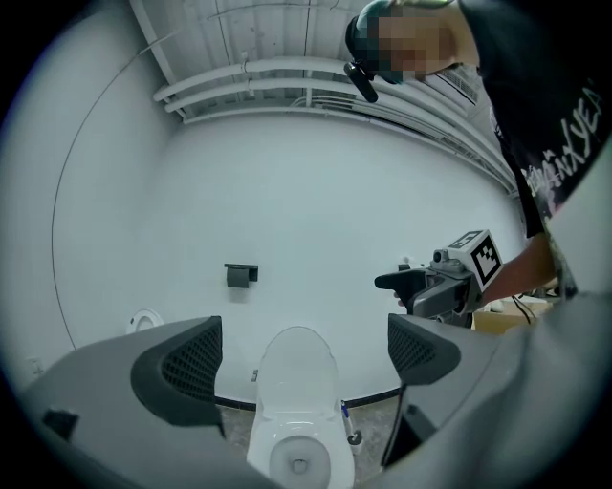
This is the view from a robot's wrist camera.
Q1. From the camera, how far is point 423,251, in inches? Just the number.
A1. 39.0

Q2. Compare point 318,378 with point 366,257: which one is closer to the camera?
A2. point 318,378

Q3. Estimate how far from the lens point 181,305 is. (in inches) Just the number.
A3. 30.7

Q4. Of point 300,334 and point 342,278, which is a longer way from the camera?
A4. point 342,278

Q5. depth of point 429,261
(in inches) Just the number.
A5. 38.6

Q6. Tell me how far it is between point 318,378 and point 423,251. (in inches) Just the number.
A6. 45.0

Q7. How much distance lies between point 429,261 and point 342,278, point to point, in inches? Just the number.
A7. 30.9

